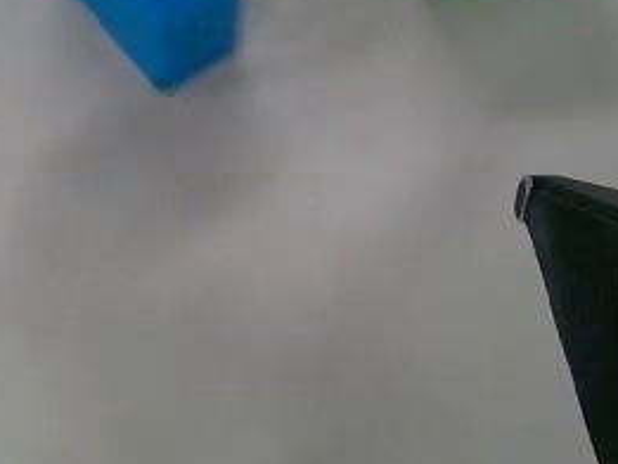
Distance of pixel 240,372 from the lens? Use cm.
around 13.6 cm
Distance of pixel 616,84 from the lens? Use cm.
around 16.3 cm
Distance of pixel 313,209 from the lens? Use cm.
around 14.8 cm
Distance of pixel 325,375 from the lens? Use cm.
around 13.6 cm
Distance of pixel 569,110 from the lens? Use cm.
around 16.0 cm
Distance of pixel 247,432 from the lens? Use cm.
around 13.2 cm
